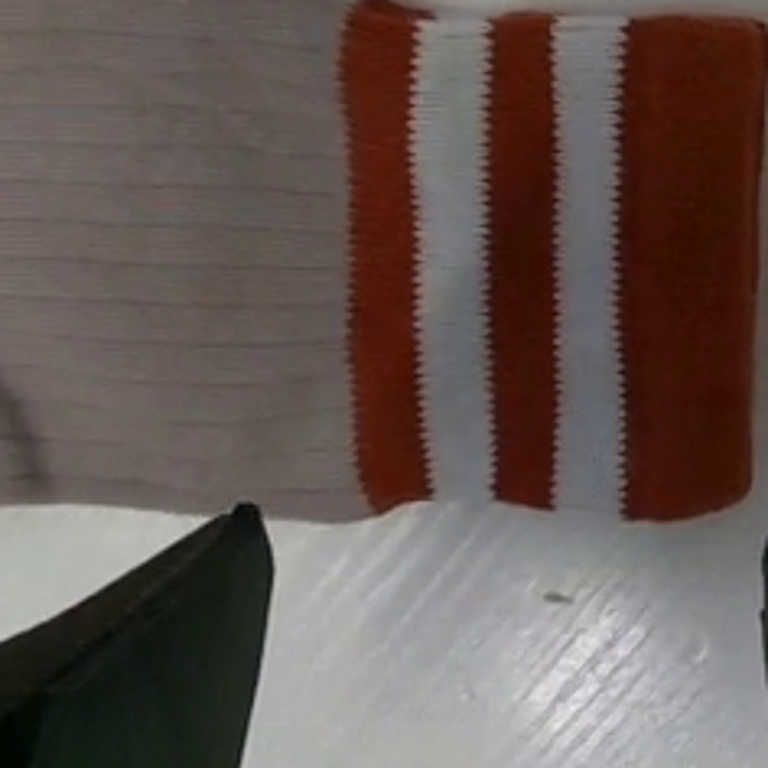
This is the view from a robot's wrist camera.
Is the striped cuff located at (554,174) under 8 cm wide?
Yes.
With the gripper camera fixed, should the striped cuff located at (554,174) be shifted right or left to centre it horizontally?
Left.
